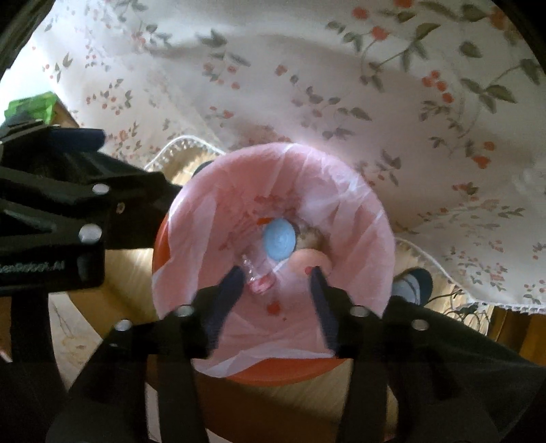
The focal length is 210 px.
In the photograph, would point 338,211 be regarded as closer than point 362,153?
No

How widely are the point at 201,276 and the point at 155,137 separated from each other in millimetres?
338

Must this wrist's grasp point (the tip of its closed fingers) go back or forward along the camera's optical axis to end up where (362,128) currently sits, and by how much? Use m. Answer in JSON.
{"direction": "forward", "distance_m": 0.026}

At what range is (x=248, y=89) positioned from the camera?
17.4cm

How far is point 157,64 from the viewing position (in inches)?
5.95

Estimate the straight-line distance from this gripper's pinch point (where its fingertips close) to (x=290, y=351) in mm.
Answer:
149

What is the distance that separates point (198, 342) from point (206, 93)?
0.774 ft

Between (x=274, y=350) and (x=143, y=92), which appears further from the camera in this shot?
(x=143, y=92)

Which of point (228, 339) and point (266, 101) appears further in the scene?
point (228, 339)

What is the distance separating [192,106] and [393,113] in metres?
0.235

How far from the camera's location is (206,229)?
1.015ft

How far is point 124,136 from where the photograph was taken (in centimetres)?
34.1

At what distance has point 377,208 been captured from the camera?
21.5 cm

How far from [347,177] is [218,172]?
6.34 inches

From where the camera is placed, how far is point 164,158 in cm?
47.4

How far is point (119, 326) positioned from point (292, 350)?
20.7 centimetres

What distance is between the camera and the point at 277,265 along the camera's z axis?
1.504ft

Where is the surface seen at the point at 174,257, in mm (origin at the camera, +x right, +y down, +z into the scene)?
(-135, 48, 267)

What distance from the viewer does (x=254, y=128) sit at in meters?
0.252

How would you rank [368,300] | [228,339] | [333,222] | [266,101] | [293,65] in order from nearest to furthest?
[293,65]
[266,101]
[368,300]
[228,339]
[333,222]

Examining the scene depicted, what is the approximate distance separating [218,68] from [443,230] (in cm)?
31.0

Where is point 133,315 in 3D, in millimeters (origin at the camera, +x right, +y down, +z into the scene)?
(-445, 300, 521)

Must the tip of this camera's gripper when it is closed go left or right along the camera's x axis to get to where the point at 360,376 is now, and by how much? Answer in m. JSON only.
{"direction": "right", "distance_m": 0.026}

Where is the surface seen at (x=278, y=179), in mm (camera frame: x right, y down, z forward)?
(10, -62, 298)

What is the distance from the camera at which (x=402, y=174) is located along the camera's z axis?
172 mm

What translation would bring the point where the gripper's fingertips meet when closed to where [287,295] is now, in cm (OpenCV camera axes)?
(3.4, 12.6, 31.3)

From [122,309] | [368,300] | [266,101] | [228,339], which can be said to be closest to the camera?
[266,101]
